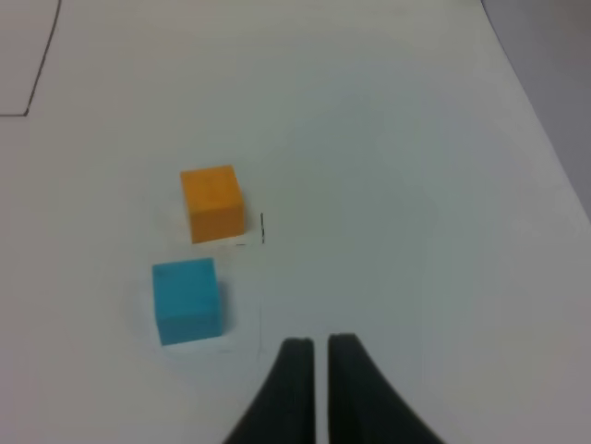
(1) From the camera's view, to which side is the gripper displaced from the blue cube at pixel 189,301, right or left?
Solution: Right
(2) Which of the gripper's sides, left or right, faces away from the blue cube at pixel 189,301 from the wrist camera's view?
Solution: Right
